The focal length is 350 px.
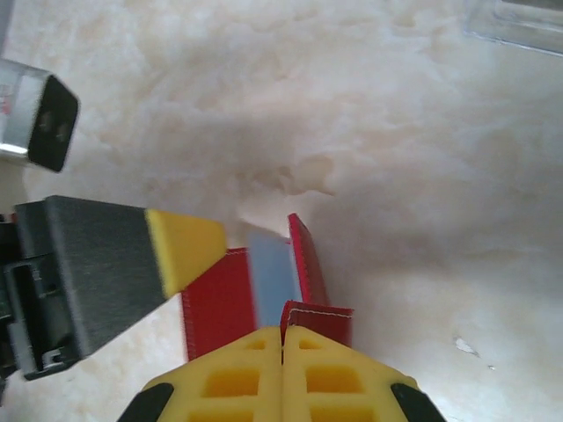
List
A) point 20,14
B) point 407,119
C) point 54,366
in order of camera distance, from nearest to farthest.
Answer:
point 54,366
point 407,119
point 20,14

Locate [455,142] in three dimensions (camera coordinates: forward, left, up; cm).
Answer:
(18.4, -9.3, 3.9)

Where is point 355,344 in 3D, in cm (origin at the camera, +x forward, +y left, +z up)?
(19.4, -4.2, -7.3)

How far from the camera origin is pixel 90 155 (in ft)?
1.145

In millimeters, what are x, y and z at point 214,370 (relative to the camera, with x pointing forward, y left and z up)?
(70, 14, -32)

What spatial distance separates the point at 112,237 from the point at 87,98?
313mm

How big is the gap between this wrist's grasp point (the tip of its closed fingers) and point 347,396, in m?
0.035

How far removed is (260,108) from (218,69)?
2.37 inches

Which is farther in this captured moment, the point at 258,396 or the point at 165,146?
the point at 165,146

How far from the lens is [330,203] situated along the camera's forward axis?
0.214m

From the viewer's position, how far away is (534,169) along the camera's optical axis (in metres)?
0.165

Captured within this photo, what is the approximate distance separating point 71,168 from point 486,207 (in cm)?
37.9

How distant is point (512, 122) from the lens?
172mm

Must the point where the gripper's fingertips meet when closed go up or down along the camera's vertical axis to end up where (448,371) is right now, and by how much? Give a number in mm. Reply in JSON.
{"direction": "down", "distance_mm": 43}

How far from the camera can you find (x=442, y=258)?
17.9 cm

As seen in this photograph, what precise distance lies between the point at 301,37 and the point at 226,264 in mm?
166

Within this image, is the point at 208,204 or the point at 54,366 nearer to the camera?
the point at 54,366

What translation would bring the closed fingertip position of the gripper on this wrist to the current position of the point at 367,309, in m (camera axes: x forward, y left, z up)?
(0.101, -0.047, -0.018)

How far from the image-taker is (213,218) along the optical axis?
25.8 cm

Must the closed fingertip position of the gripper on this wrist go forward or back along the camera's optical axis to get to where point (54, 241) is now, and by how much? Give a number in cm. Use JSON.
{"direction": "forward", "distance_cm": 2.9}

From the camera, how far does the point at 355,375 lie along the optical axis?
0.068m

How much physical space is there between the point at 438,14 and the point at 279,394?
22.1cm

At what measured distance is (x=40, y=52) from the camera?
0.437 meters

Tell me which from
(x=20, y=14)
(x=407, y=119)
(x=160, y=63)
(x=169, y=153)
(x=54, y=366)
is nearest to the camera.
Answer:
(x=54, y=366)

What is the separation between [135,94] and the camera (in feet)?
1.071

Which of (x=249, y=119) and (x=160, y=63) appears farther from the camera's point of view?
(x=160, y=63)

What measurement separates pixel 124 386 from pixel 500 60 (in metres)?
0.342
